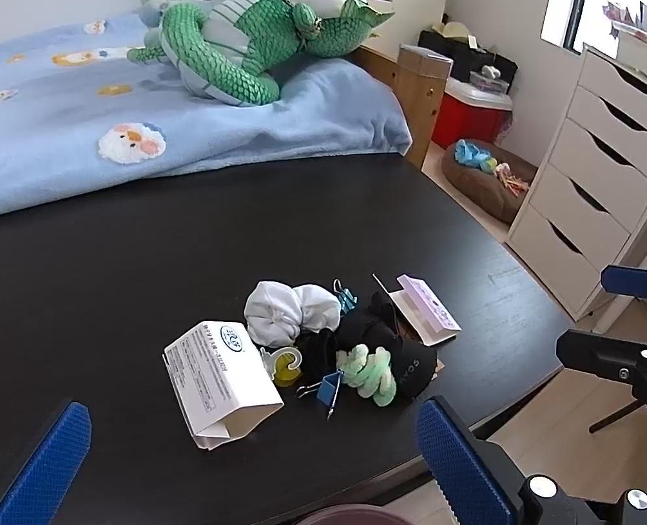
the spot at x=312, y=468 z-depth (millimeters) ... 224
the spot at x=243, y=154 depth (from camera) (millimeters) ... 483
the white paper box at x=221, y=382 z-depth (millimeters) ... 208
